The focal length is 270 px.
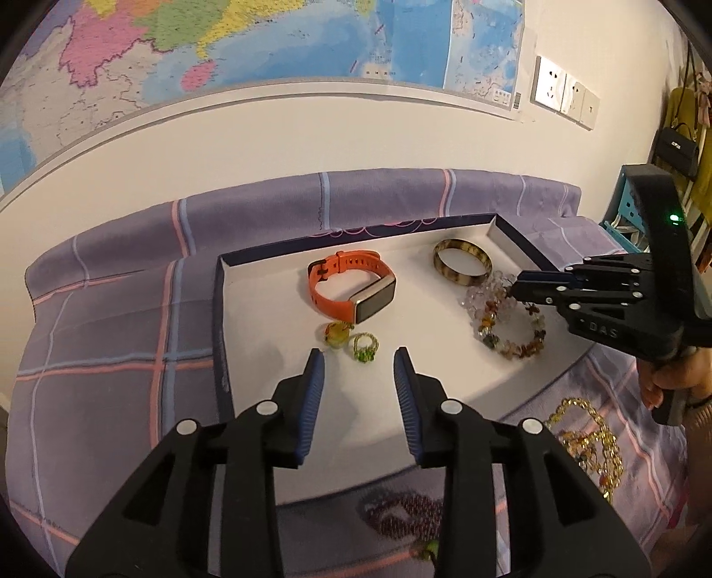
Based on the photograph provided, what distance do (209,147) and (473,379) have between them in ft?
1.06

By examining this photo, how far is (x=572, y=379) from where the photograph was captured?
16.7 cm

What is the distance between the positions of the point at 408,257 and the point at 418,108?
0.627ft

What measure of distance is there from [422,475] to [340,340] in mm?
101

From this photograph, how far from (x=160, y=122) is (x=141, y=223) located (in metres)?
0.12

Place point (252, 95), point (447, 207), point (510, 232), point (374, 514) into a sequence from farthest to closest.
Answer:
point (447, 207) → point (510, 232) → point (252, 95) → point (374, 514)

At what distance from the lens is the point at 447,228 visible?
0.27m

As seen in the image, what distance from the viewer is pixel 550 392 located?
16.1 cm

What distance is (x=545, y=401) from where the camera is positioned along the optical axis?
156mm

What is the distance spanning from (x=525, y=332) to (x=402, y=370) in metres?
0.16

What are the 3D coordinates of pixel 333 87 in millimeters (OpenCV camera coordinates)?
(-26, -211, 232)

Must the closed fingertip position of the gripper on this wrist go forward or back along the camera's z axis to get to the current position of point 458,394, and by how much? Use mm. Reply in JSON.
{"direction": "forward", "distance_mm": 33}

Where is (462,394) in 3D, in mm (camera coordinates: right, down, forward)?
(69, 71, 163)

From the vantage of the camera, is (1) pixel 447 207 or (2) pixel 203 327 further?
(1) pixel 447 207

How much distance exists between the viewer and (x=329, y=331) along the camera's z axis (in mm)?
182

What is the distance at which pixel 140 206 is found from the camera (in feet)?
0.77

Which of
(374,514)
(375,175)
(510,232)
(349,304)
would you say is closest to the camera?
(374,514)

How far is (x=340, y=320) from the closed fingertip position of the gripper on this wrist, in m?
0.07

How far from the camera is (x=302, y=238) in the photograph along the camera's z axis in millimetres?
224

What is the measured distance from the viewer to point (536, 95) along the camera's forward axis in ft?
0.93

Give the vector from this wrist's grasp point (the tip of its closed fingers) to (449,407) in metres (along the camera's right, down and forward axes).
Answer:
(0.028, 0.001, -0.057)

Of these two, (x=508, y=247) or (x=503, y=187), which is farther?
(x=503, y=187)

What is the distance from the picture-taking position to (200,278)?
217 millimetres

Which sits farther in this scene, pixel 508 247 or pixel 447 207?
pixel 447 207

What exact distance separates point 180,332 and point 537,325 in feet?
0.97

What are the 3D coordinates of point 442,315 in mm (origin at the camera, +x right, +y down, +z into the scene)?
(67, 22, 210)

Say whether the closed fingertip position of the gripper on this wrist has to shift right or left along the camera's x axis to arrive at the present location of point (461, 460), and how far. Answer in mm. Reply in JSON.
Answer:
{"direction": "right", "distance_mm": 25}
